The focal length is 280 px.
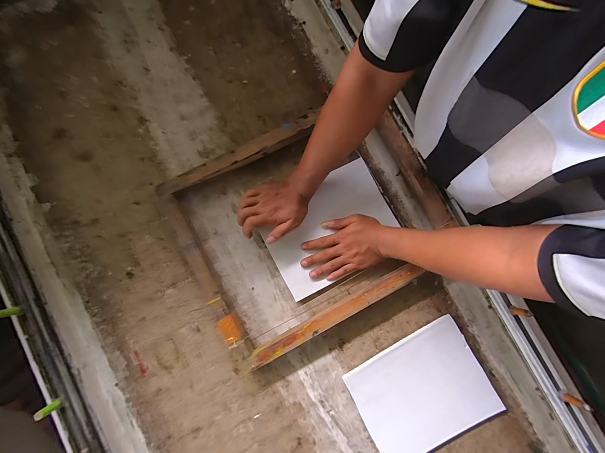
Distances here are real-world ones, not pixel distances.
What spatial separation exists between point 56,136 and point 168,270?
36.7 cm

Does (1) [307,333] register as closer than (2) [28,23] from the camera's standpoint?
Yes

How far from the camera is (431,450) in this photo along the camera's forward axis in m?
0.549

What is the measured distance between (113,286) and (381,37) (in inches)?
24.78

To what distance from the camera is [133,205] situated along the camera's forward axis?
0.582 meters

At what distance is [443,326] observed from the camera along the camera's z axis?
0.571 metres

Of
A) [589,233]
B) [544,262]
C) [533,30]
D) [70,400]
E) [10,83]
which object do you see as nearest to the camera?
[533,30]

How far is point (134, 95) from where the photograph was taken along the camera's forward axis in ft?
1.991

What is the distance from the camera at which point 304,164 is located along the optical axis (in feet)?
1.706

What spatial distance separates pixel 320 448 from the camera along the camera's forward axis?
1.810ft

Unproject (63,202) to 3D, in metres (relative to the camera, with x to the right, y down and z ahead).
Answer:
(-0.491, -0.050, 0.576)

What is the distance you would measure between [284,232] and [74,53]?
23.61 inches

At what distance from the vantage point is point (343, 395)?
0.567m

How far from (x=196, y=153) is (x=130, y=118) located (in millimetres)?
159

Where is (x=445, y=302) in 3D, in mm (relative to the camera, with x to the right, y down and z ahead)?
(302, 161, 593)

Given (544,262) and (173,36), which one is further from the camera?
(173,36)

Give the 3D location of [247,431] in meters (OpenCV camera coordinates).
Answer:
(-0.107, 0.401, 0.548)

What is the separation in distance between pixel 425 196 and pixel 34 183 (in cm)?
80.1

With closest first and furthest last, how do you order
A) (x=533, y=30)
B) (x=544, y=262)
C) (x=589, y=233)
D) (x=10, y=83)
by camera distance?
(x=533, y=30)
(x=589, y=233)
(x=544, y=262)
(x=10, y=83)

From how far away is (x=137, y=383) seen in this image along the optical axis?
54.8 cm

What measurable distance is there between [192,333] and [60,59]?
25.56 inches

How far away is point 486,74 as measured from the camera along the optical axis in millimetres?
272

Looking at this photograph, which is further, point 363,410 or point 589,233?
point 363,410
